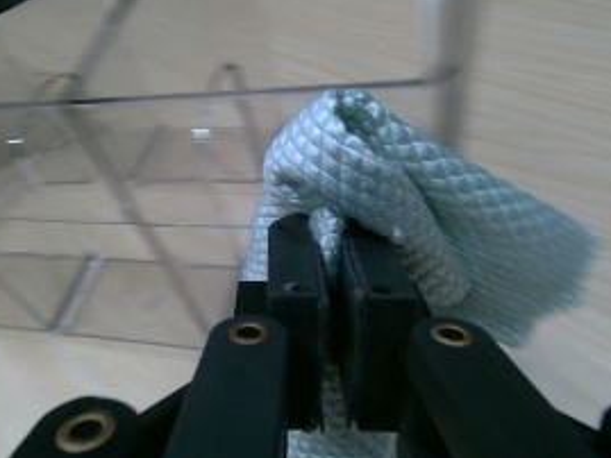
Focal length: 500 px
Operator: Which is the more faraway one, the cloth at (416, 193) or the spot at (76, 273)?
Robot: The spot at (76, 273) is deeper.
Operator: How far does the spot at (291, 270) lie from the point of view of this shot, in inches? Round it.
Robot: About 3 inches.
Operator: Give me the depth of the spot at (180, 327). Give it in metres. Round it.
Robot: Around 0.21 metres.
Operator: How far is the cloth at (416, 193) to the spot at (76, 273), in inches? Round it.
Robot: Just about 8 inches.
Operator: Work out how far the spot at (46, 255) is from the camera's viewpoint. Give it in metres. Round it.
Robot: Roughly 0.25 metres.
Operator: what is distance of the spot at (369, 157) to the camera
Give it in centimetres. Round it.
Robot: 9 centimetres, roughly.
